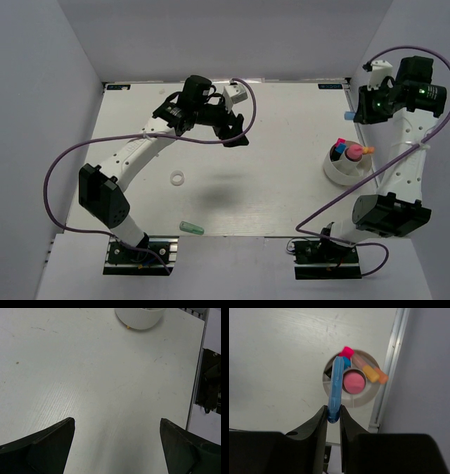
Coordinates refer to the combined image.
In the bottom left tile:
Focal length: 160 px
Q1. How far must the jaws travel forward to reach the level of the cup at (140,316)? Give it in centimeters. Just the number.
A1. 35.5

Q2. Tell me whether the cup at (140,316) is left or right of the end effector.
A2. right

